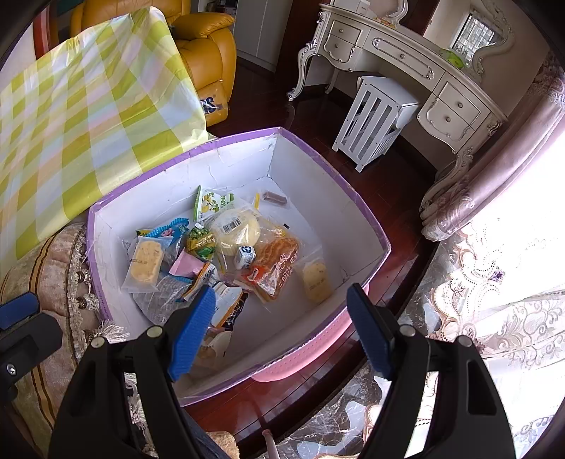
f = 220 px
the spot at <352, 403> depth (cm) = 52.6
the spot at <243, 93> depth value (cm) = 132.7
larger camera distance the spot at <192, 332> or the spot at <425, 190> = spot at <425, 190>
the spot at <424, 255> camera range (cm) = 97.9
